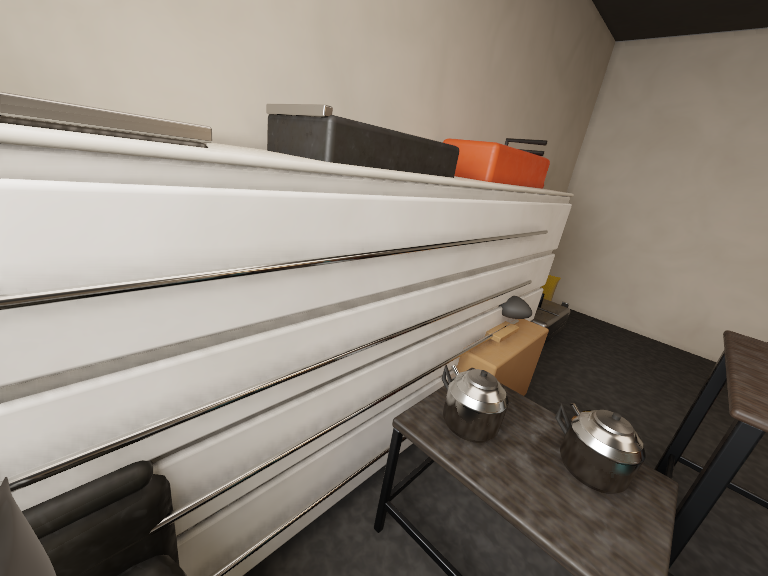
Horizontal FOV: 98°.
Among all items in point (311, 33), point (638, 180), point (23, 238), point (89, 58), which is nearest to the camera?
point (23, 238)

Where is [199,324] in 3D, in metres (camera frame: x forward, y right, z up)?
(0.647, -0.355, -0.070)

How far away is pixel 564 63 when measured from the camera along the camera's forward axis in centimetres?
257.0

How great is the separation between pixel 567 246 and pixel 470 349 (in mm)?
2809

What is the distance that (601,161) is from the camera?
339.4 centimetres

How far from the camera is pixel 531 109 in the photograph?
2452 mm

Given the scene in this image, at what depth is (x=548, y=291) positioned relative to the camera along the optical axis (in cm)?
343.9

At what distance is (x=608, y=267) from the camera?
3.50 meters

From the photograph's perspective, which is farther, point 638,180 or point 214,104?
point 638,180

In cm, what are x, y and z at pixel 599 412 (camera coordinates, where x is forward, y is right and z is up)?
(94.8, 60.8, -35.1)

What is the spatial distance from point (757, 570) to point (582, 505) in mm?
1172

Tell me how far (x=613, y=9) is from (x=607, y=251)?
81.02 inches

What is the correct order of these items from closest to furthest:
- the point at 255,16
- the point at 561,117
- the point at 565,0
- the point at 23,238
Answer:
the point at 23,238 < the point at 255,16 < the point at 565,0 < the point at 561,117

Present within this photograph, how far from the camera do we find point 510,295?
6.040ft

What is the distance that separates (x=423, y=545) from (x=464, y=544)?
27.0 centimetres

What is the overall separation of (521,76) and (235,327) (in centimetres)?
242.3

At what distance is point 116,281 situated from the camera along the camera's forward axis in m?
0.50

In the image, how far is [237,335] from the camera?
745mm

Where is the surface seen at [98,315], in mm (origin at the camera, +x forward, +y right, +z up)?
(526, -446, -43)

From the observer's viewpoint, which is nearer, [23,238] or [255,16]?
[23,238]

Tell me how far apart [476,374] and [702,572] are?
1.25 m

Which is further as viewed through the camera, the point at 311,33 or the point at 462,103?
the point at 462,103

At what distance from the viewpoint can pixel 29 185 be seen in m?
0.43
